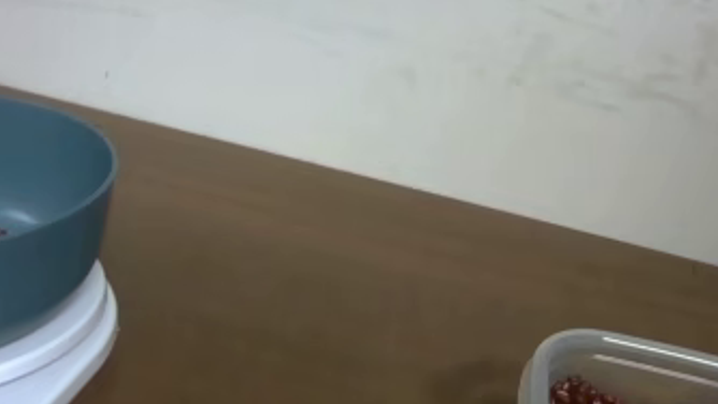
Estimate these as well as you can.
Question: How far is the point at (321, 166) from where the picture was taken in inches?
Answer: 25.4

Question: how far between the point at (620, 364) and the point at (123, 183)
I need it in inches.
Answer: 15.4

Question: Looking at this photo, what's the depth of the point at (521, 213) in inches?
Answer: 24.4

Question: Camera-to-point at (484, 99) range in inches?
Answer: 23.2

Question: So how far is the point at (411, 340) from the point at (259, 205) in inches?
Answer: 7.4

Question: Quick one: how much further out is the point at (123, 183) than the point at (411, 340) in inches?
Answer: 5.0

